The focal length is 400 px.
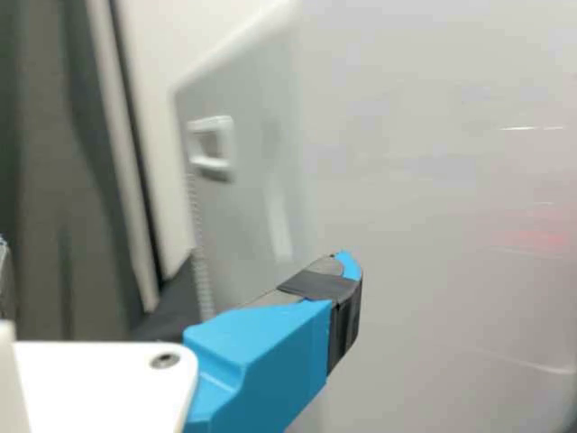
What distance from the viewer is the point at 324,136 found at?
24.7 cm

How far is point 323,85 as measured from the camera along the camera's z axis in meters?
0.240

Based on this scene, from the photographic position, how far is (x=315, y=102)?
241mm

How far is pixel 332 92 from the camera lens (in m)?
0.241

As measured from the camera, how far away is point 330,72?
0.239 m

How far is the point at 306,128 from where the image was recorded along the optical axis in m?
0.244

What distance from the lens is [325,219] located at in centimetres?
25.8

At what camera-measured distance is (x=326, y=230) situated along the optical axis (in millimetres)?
260
